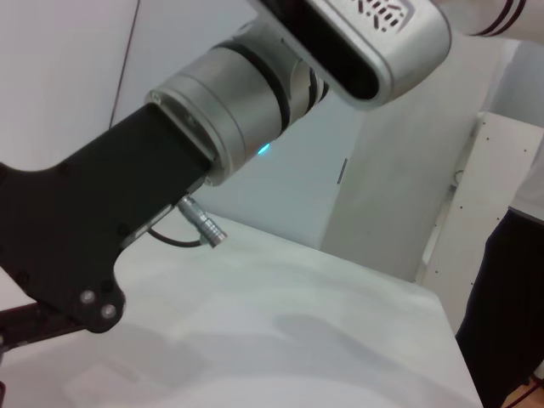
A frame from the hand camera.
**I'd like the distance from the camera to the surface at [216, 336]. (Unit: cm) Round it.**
44 centimetres

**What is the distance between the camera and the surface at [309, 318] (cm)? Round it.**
55 centimetres

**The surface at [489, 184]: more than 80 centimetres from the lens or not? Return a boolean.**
true

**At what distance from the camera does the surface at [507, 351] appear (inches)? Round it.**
42 inches

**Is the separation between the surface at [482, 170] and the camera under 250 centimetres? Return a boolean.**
true

